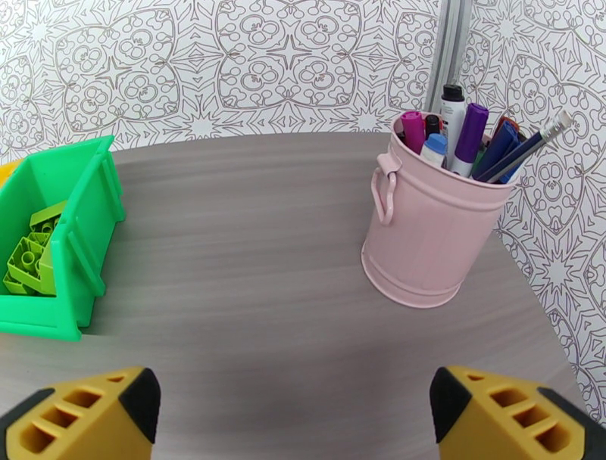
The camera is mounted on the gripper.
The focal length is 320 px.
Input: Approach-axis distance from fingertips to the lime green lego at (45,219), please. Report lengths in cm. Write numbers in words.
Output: fourteen centimetres
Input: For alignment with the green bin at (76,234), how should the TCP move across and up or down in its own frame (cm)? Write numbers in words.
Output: left by sixteen centimetres, up by zero centimetres
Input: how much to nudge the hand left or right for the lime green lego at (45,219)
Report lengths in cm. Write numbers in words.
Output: left by twenty-four centimetres
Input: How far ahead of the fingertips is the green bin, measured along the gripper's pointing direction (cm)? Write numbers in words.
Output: ten centimetres
